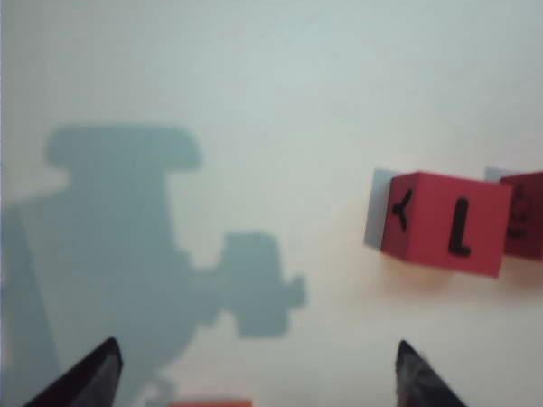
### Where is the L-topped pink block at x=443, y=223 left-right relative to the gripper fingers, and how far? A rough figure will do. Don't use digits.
Right by eight centimetres.

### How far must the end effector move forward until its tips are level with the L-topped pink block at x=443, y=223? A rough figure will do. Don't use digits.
Eleven centimetres.

